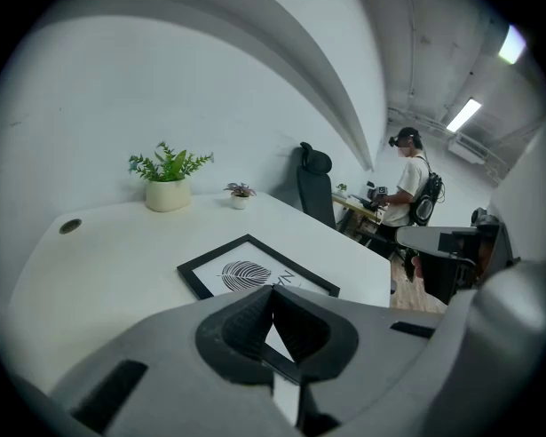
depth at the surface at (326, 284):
20 centimetres
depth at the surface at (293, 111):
61 centimetres
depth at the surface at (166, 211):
30 centimetres
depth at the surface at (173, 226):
26 centimetres
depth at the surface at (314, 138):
85 centimetres
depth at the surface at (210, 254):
20 centimetres
